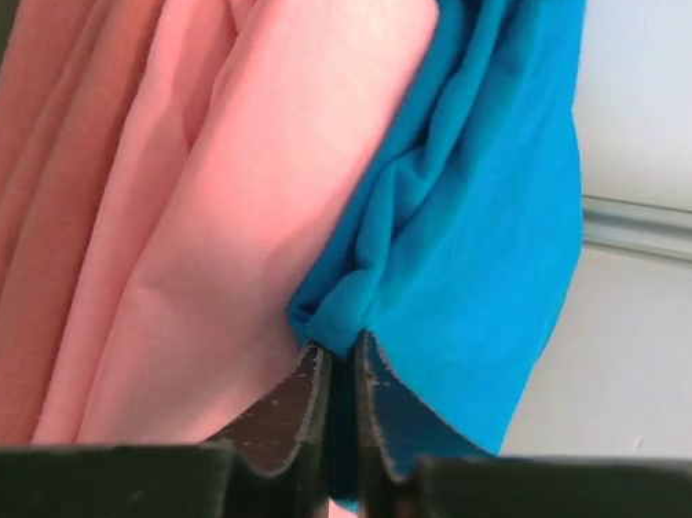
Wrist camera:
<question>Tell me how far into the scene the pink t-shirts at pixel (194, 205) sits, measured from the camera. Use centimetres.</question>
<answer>12 cm.</answer>
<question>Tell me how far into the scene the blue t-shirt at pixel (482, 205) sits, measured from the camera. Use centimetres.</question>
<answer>18 cm.</answer>
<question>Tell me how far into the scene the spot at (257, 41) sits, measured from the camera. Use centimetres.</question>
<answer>12 cm.</answer>
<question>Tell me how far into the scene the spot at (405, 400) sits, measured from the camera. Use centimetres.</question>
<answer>9 cm.</answer>
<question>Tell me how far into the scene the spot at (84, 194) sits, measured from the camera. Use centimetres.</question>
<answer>11 cm.</answer>
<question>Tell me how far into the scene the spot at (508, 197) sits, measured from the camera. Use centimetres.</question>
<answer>20 cm.</answer>
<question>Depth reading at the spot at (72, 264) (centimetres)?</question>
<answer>11 cm.</answer>
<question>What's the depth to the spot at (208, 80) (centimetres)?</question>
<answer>12 cm.</answer>
